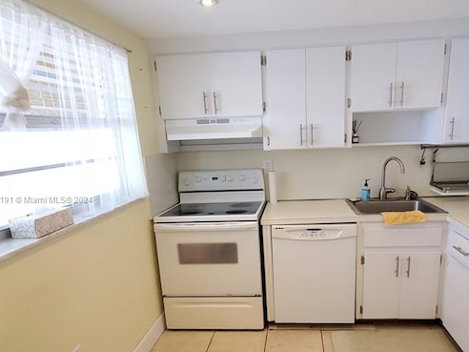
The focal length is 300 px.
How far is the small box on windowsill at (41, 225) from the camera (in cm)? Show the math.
Edges: (10, 234), (73, 213)
True size ≈ 29.5 cm
Size in pixels = √((73 - 10)² + (234 - 213)²) = 66 px
Depth = focal length × true size / size in pixels = 300 × 29.5 / 66 = 134.1 cm
